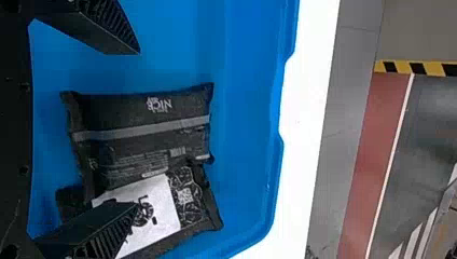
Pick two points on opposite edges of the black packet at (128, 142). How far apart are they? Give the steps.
Real size ≈ 12.3 cm
Edge pixels: (73, 146), (208, 138)
Apparent size = √((208 − 73)² + (146 − 138)²) = 135 px
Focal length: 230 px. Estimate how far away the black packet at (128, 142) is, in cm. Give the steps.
Distance from the camera = focal length × real size ÷ apparent size = 230 × 12.3 ÷ 135 = 21.0 cm
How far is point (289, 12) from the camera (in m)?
0.210
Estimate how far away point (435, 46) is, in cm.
161.2
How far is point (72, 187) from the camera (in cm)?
20.5
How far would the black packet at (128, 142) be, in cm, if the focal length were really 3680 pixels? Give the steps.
Distance from the camera = focal length × real size ÷ apparent size = 3680 × 12.3 ÷ 135 = 335.3 cm
